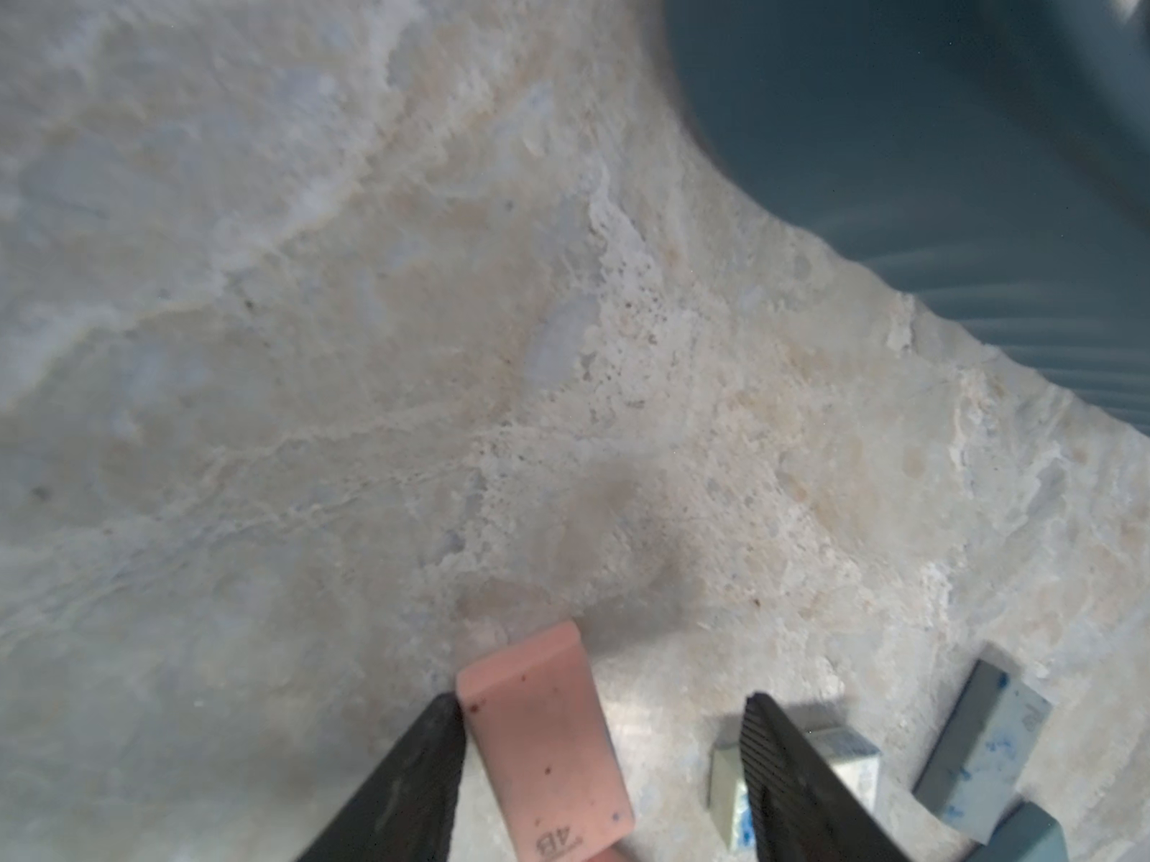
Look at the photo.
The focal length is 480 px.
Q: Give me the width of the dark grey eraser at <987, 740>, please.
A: 2.6 cm
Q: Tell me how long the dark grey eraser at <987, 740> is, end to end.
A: 4.3 cm
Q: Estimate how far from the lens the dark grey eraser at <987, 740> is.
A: 13.8 cm
